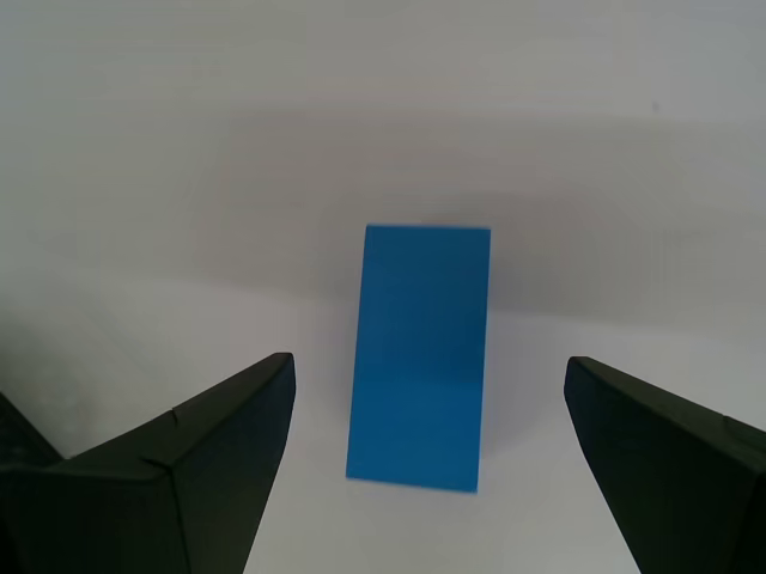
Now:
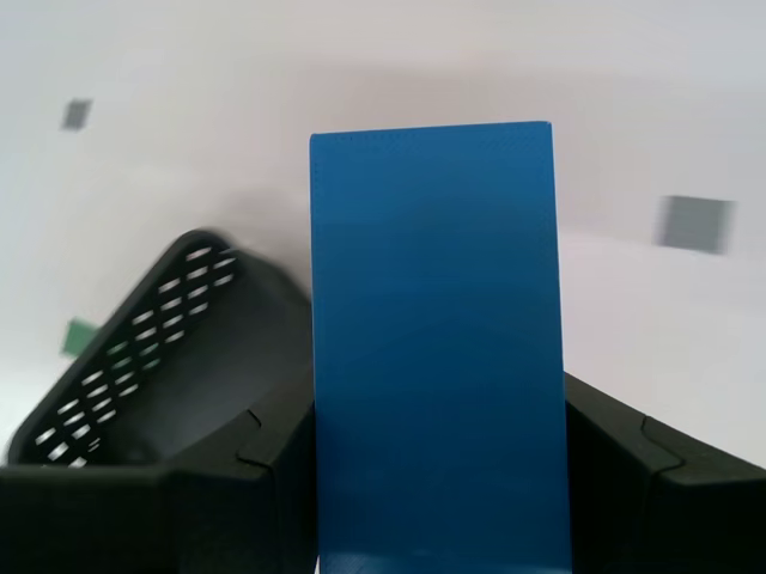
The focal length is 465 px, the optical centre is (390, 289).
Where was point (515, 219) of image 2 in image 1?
moved
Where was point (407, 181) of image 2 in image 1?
moved
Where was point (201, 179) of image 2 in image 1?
out of view
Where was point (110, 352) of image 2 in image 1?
out of view
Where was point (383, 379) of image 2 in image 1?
moved
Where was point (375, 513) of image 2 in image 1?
moved
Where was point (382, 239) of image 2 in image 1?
moved
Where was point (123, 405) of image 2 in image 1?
out of view
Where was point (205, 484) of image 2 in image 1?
on the gripper
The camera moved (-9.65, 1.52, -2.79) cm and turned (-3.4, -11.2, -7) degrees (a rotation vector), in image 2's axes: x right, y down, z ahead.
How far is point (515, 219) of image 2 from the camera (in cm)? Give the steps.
Match in image 1: it moved, so can't triangulate
Estimated depth ≈ 7.5 cm
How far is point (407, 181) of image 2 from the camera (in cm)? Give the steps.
Match in image 1: it moved, so can't triangulate
Estimated depth ≈ 7.7 cm
